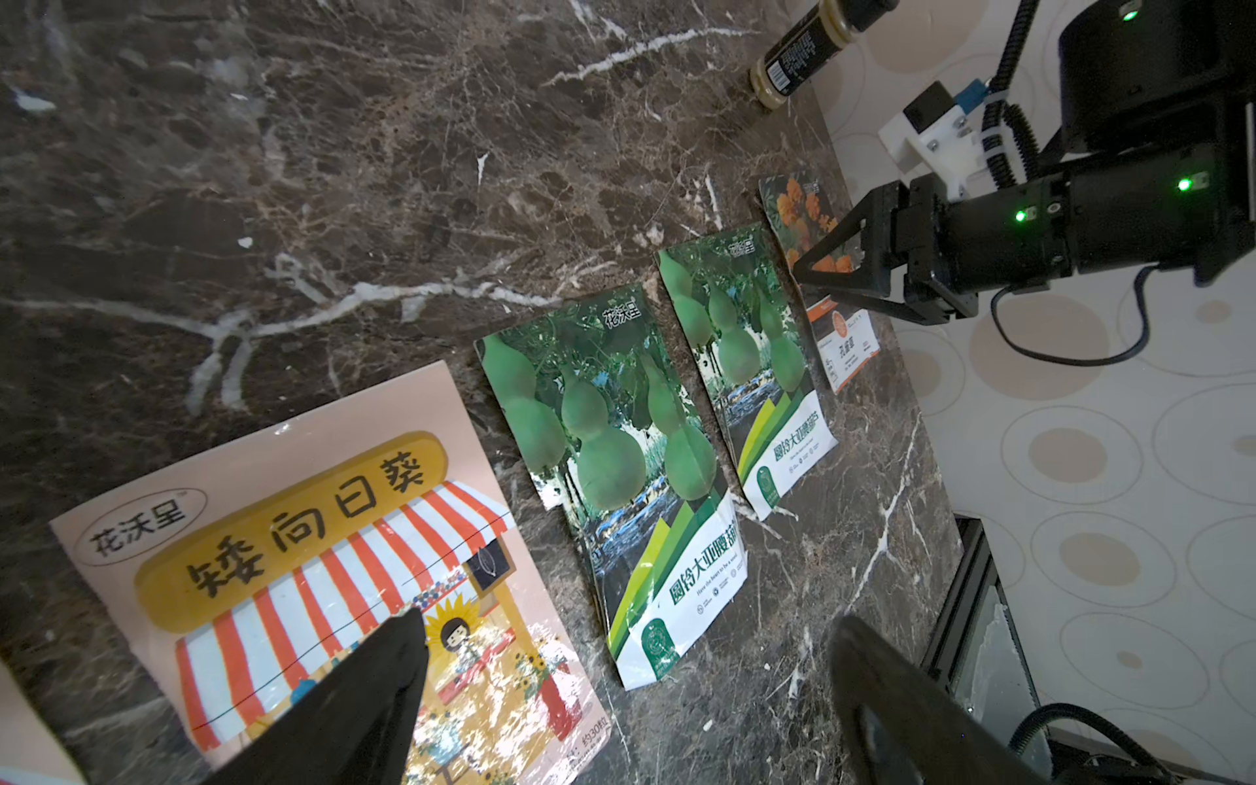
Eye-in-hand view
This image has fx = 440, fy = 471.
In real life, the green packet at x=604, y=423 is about 17 centimetres long.
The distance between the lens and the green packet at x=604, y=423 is 22 centimetres.
